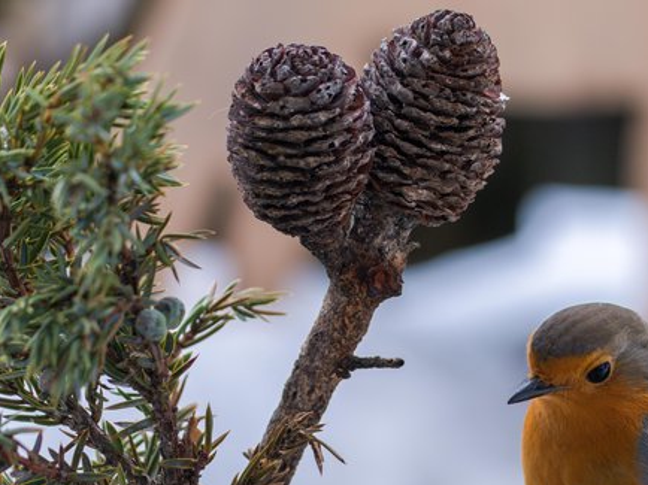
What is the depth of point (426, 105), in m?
1.019
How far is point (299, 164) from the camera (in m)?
0.997
